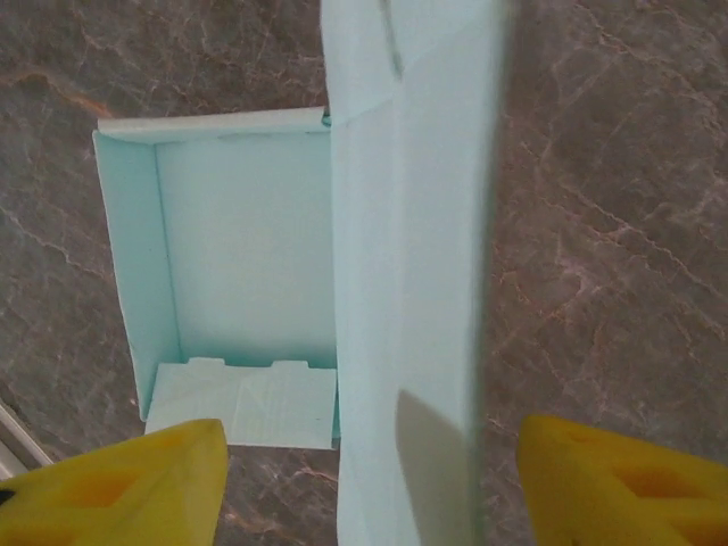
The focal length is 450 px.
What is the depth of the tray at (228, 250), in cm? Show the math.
True span: about 10.5 cm
Edge pixels: (116, 283), (332, 277)
Span in the image = sqrt((332 - 116)^2 + (283 - 277)^2) = 216 px
Depth = focal length * true span / span in the image = 450 * 10.5 / 216 = 21.9 cm
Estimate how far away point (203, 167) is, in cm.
22.9
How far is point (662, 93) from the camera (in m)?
0.20
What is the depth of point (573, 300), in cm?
22.5
